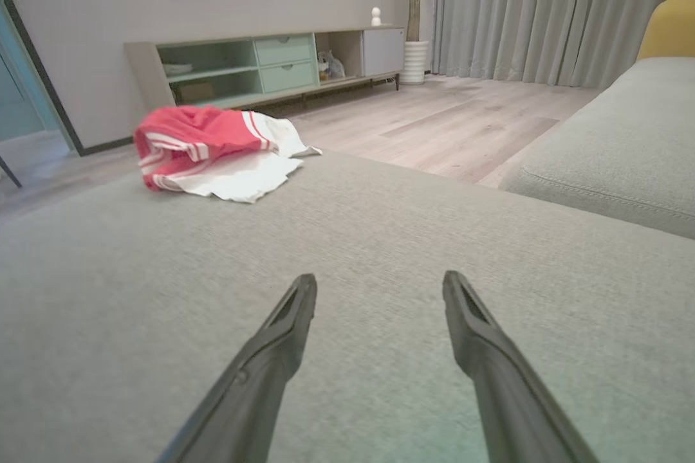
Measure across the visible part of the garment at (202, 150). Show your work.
Actual size ~ 20.1 cm
Edges: (134, 142), (301, 163)
Size in pixels = sqrt((301 - 134)**2 + (163 - 142)**2) = 168 px
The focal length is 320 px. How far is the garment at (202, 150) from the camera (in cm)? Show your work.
Depth = focal length * actual size / size in pixels = 320 * 20.1 / 168 = 38.3 cm
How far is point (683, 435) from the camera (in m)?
0.125
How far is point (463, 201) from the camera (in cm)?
31.3
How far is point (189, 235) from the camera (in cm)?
27.3
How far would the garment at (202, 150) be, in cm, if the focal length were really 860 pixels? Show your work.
Depth = focal length * actual size / size in pixels = 860 * 20.1 / 168 = 102.9 cm
